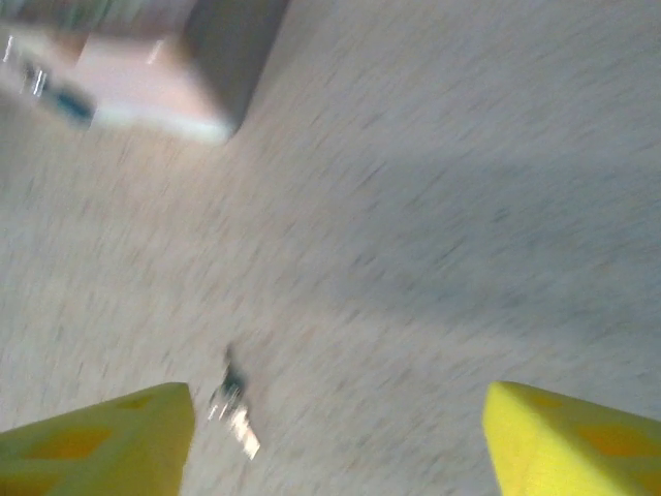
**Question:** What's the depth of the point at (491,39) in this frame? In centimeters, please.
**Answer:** 26.9 cm

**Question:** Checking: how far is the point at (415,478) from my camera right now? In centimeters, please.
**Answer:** 20.0 cm

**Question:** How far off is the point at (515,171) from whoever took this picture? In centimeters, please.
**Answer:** 23.9 cm

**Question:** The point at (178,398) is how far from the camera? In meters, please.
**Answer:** 0.086 m

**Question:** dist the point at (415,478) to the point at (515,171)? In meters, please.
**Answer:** 0.179 m

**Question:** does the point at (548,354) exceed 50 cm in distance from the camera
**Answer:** No

